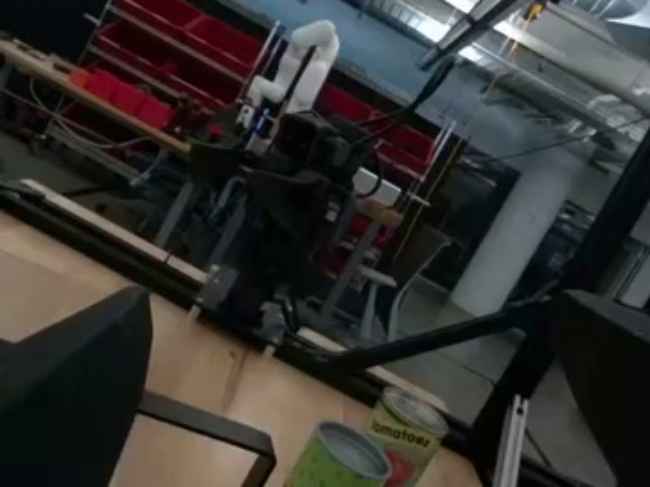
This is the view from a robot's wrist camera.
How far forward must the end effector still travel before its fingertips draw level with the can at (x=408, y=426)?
Around 31.6 cm.
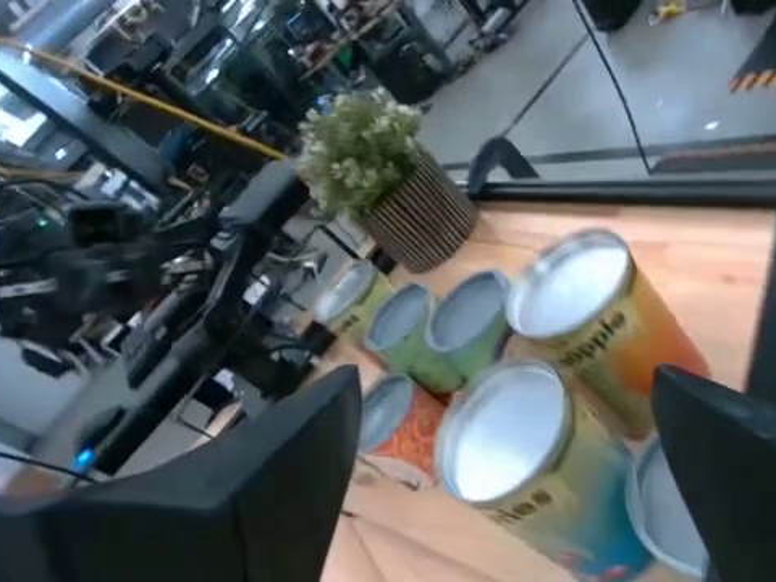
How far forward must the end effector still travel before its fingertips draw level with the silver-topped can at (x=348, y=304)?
Around 30.3 cm.
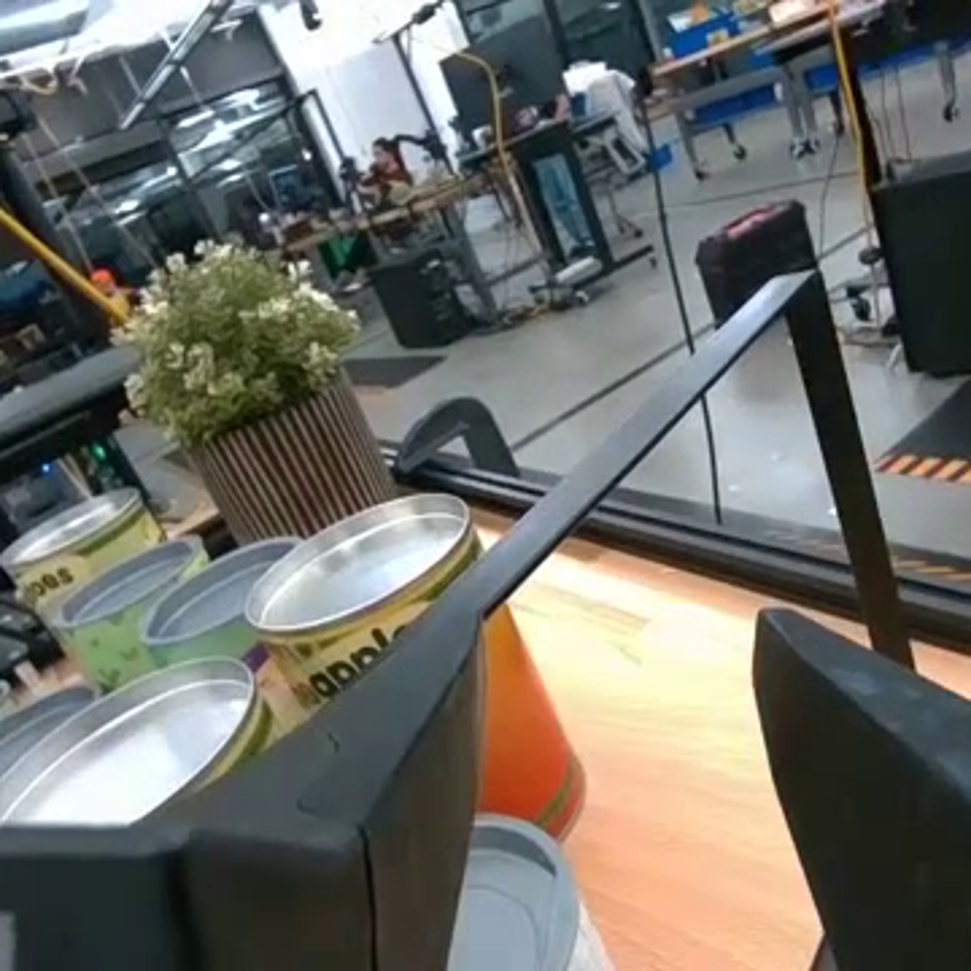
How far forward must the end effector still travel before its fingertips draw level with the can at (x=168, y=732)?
Around 7.4 cm.
